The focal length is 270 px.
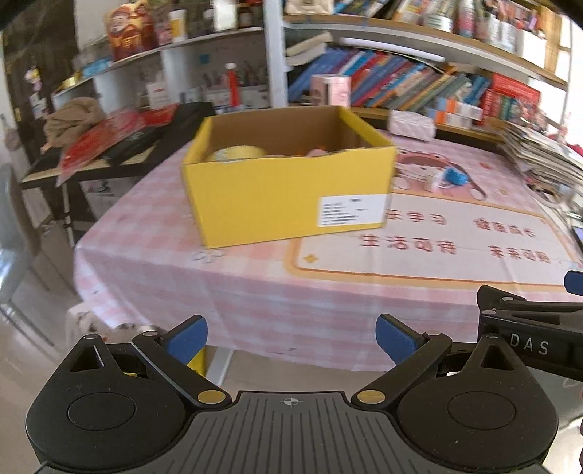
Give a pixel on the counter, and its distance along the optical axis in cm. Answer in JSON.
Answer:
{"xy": [255, 292], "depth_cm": 30.9}

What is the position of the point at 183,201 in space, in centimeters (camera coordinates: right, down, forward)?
(-18.5, -8.4, 42.5)

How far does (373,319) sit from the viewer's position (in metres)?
0.29

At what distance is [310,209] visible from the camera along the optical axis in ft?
1.04

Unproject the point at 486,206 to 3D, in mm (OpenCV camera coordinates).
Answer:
(352, -82, 398)

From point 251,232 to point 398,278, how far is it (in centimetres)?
18.1

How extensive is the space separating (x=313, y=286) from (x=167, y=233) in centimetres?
22.5

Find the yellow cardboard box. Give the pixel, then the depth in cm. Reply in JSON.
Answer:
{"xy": [288, 182], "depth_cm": 28.8}

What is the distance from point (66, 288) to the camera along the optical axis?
1.22 m

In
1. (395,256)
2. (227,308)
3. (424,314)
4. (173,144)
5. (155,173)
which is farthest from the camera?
(173,144)

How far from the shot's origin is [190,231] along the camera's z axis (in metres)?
0.36

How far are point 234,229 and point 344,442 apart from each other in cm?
29.4

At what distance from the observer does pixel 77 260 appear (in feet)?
1.22

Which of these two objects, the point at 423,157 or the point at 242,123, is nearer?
the point at 242,123

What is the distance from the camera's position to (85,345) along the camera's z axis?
0.07m

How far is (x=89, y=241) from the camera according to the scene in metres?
0.36

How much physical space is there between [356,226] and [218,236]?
0.18m

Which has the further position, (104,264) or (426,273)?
(104,264)

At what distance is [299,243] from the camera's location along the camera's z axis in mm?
337
